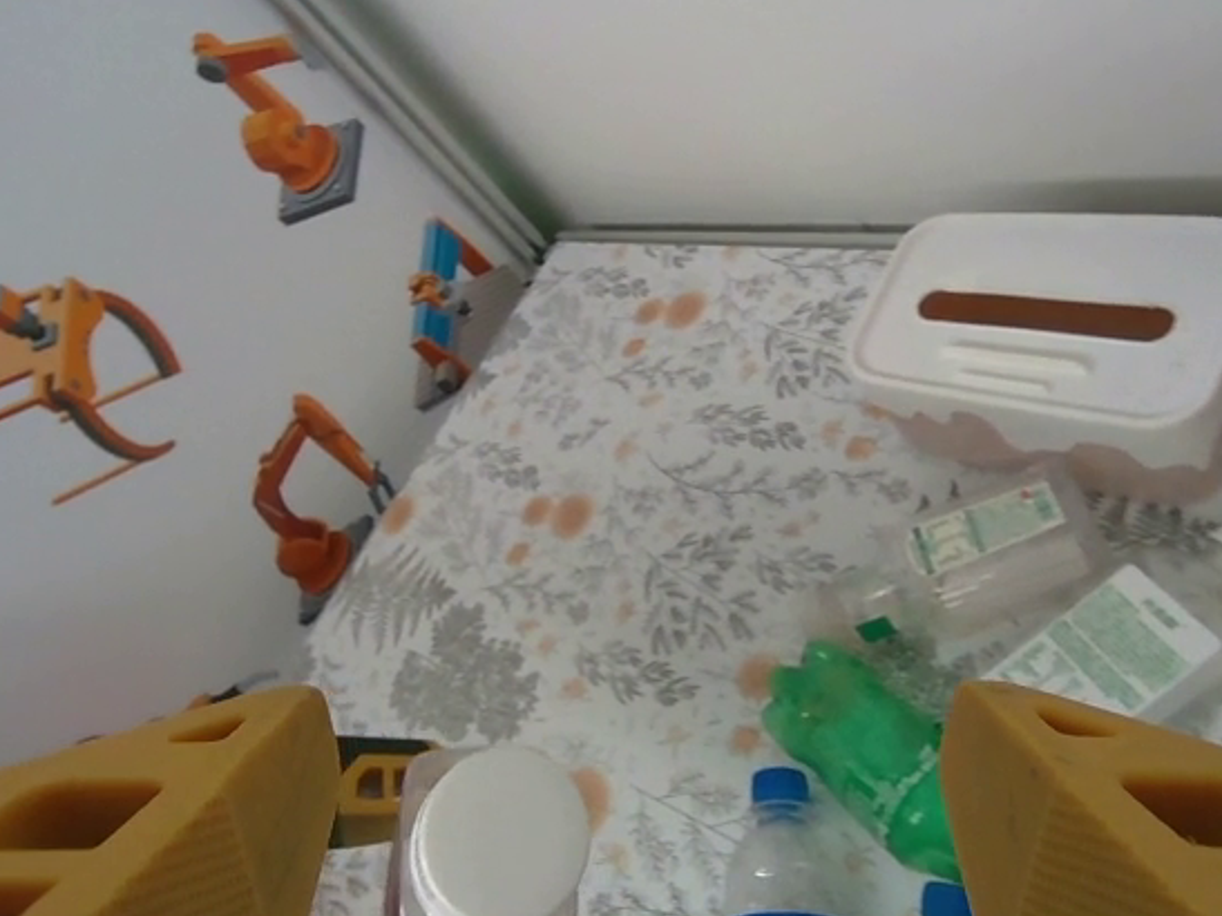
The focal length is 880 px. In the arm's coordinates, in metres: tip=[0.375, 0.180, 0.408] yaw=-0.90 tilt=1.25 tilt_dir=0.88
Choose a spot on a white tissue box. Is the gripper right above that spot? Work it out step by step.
White tissue box: pixel (1060, 331)
Going straight down, the gripper lands: below the image
Error right in the image ≈ 0.070 m
Error up in the image ≈ 0.291 m
Image right, in the arm's axes = (cos(yaw), sin(yaw)) = (cos(-0.90), sin(-0.90)) = (0.622, -0.783)
Image up, in the arm's axes = (-sin(yaw), cos(yaw)) = (0.783, 0.622)
Move = error right · image right + error up · image up = 0.070 · (0.622, -0.783) + 0.291 · (0.783, 0.622) = (0.271, 0.126) m
Target = tip + move = (0.375, 0.180) + (0.271, 0.126) = (0.646, 0.306) m
Distance to move = √(0.271² + 0.126²) = 0.299 m
Lined up (within 0.02 m)? 0.299 ≥ 0.02, so no
